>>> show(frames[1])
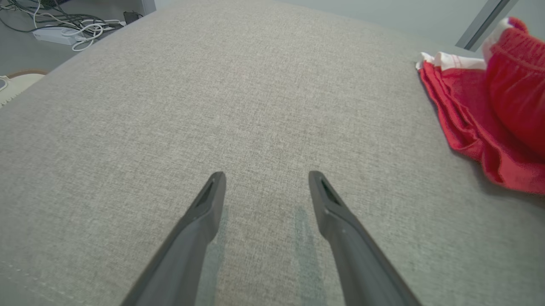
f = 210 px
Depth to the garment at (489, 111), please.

16.5 cm.

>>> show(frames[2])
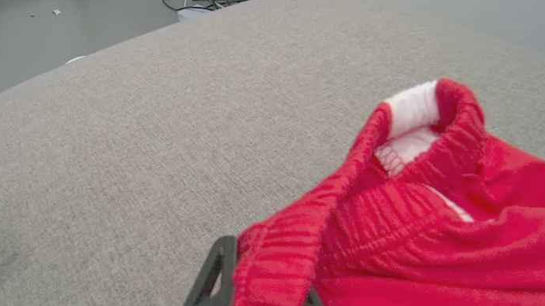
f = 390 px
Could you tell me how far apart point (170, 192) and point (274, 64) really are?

15.5 cm.

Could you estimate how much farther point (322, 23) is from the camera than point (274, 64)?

6.5 cm.

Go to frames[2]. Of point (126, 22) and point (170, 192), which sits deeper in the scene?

Point (126, 22).

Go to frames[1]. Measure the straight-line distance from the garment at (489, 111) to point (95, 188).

29.4 cm.

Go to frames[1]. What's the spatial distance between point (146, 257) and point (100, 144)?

8.5 cm.

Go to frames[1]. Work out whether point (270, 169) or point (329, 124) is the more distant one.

Point (329, 124).

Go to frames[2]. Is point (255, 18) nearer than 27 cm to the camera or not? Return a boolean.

False

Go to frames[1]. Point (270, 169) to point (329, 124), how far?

6.2 cm.

